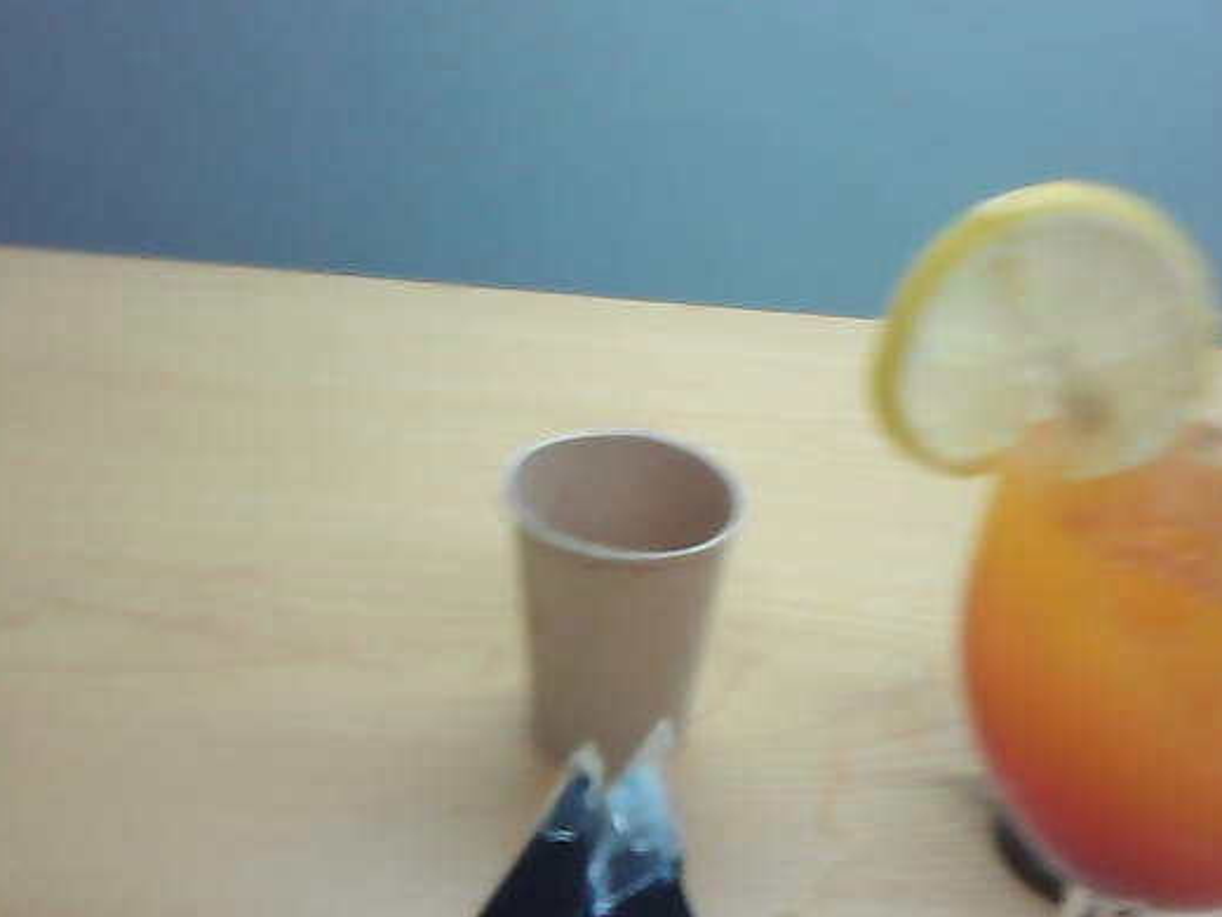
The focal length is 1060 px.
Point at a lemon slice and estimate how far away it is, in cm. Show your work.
Pixel: (1065, 306)
Edge pixels: (886, 322), (1215, 333)
Apparent size = sqrt((1215 - 886)**2 + (333 - 322)**2) = 329 px
Real size ~ 5.4 cm
Depth = focal length * real size / apparent size = 1060 * 5.4 / 329 = 17.4 cm
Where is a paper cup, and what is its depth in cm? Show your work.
Pixel: (626, 513)
Edge pixels: (615, 430), (650, 727)
Apparent size = sqrt((650 - 615)**2 + (727 - 430)**2) = 299 px
Real size ~ 9.6 cm
Depth = focal length * real size / apparent size = 1060 * 9.6 / 299 = 34.0 cm
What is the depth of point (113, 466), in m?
0.48
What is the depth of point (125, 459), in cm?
48.9
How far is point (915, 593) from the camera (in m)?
0.45
